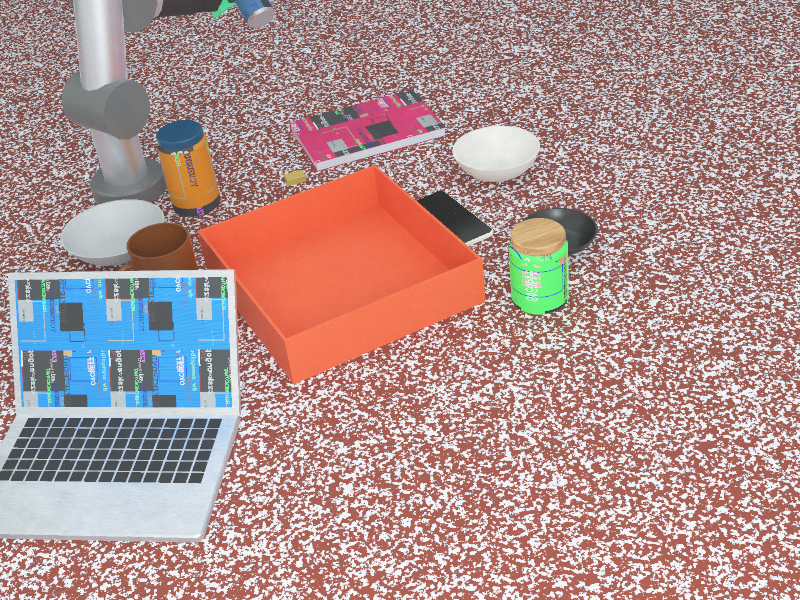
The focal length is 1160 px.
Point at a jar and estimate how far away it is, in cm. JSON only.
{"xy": [188, 168], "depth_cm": 183.6}
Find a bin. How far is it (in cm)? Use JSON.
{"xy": [342, 270], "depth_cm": 173.4}
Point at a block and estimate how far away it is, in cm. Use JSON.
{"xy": [295, 177], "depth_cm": 194.2}
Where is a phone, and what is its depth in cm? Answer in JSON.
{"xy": [456, 217], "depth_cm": 180.6}
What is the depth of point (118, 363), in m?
1.507
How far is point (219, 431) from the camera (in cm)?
146.9
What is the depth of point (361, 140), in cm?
200.8
